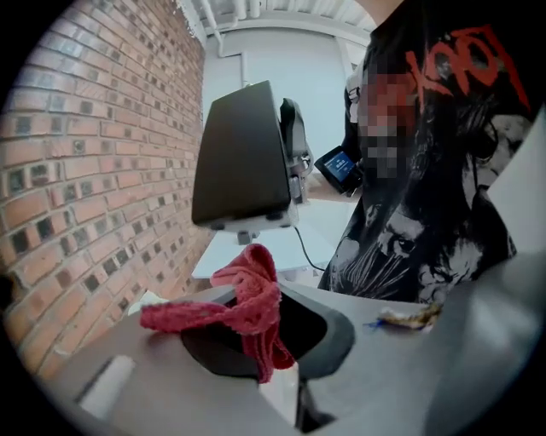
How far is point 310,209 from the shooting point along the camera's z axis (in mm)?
1155

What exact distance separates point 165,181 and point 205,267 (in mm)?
487

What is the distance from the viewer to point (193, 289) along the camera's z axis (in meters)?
0.655

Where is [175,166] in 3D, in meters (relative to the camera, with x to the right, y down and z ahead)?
(-0.561, -0.287, 0.590)

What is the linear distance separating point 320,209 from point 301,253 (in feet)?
2.043

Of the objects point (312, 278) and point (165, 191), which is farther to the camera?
point (312, 278)

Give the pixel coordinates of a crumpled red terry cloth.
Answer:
[249,301]

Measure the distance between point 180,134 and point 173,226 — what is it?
560mm

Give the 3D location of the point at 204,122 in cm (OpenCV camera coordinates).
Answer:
(-59.4, -79.9, 85.4)

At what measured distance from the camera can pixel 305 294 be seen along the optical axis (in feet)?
0.266

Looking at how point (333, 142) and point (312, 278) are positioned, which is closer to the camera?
point (312, 278)

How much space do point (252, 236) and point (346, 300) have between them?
0.822 meters

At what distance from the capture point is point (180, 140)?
60.9cm

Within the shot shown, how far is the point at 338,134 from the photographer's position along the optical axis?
947 millimetres

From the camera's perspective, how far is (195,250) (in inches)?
30.25

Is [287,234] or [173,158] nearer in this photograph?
[173,158]

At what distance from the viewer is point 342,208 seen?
1.167m

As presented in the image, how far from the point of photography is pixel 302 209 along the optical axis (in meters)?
1.154
